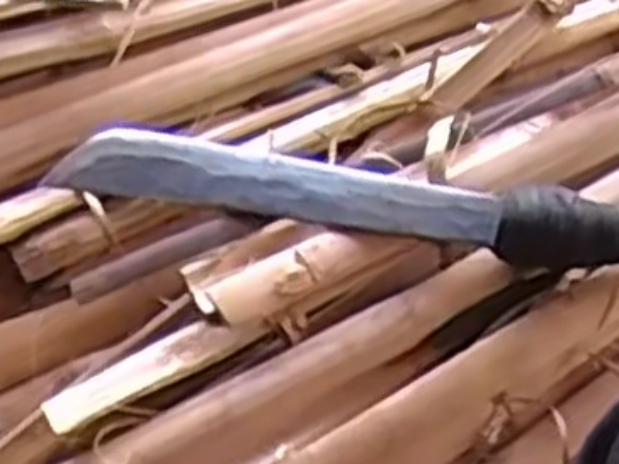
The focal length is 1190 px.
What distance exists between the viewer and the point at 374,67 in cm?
75.5

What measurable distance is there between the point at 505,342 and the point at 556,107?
0.158 meters

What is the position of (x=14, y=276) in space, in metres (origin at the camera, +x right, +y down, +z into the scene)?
(-0.168, 0.025, 0.697)

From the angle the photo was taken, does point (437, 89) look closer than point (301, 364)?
No

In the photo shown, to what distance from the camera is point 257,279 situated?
25.51 inches

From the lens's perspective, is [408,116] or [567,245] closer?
[567,245]

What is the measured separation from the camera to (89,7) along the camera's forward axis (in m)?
0.733

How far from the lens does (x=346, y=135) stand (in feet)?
2.364

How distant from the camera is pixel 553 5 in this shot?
0.742 metres

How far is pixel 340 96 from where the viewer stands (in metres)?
0.737

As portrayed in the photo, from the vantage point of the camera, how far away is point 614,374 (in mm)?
640

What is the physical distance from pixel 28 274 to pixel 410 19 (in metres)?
0.287

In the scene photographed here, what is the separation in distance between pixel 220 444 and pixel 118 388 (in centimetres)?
6.1

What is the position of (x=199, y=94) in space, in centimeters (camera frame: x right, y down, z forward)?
(-6.8, -8.6, 74.7)

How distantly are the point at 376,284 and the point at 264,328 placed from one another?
0.072 m

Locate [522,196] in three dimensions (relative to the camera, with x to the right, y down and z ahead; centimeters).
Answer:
(11.8, -2.0, 64.7)

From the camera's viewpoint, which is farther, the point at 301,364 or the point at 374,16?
the point at 374,16

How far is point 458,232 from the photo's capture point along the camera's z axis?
65.8 centimetres

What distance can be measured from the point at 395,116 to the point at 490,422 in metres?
0.201

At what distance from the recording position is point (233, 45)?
755mm

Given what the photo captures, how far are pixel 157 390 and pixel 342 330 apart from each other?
0.105 meters
